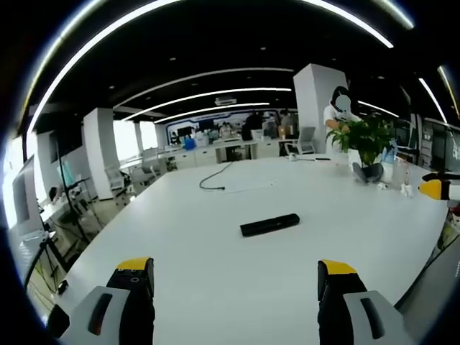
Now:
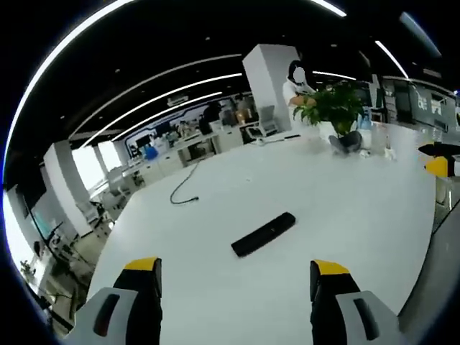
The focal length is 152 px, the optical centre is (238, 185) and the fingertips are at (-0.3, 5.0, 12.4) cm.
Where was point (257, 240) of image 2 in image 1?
[263, 227]
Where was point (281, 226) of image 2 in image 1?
[286, 222]
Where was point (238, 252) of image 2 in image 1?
[244, 233]
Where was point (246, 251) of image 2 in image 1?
[251, 233]
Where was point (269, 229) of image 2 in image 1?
[275, 222]
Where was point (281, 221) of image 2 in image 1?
[287, 218]
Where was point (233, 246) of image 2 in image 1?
[242, 227]
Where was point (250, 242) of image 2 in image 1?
[257, 227]
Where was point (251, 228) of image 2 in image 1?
[262, 219]
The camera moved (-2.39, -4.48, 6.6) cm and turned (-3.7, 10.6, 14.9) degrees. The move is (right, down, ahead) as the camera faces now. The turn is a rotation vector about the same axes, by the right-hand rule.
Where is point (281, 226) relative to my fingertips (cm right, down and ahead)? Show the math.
Match in image 1: (286, 222)
Lens distortion: small
Corrected for the turn = (286, 222) rotated by (3.7, -10.6, -14.9) degrees = (263, 201)
Shift in y = 201 - 226 = -25 px
Pixels from centre = 201 - 185 = 16 px
Depth = (focal length · move down - pixels from centre · move ahead) / shift = (152 · (-4.48) - 16 · 6.6) / (-25) = (-680.96 - 105.6) / (-25) = -786.56 / (-25) = 31.5 cm
Right of the camera ≈ 9.5 cm
Down from the camera ≈ 9.0 cm
From the fingertips = (right, down, depth) - fingertips = (9.5, 9.0, 31.5) - (-0.3, 5.0, 12.4) = (9.8, 4.0, 19.1) cm
Is that point where the fingertips would close? no
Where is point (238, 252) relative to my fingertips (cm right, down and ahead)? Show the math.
Match in image 1: (244, 233)
Lens distortion: too large to triangulate
Estimated depth ≈ 28.0 cm
Right of the camera ≈ 0.0 cm
Down from the camera ≈ 13.2 cm
From the fingertips = (right, down, depth) - fingertips = (0.0, 13.2, 28.0) - (-0.3, 5.0, 12.4) = (0.3, 8.2, 15.6) cm
Is that point where the fingertips would close? no
